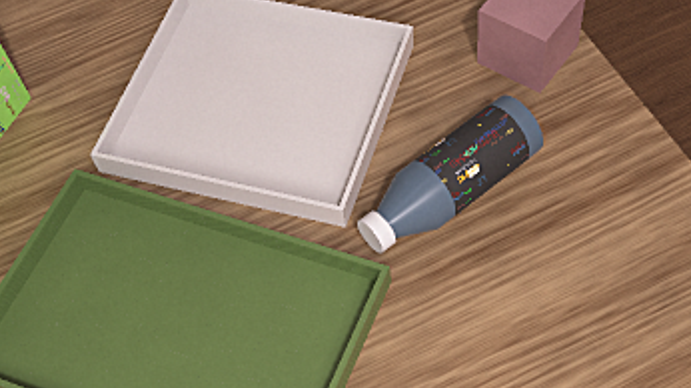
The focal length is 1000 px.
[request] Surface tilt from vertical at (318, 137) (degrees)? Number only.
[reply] 90
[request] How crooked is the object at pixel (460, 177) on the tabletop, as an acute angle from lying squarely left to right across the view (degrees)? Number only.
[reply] 39
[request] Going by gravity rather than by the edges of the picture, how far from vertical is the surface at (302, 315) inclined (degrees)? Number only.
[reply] 90
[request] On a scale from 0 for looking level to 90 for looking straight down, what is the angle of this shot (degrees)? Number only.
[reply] 55
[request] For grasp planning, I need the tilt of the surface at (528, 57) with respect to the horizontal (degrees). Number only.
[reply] 90
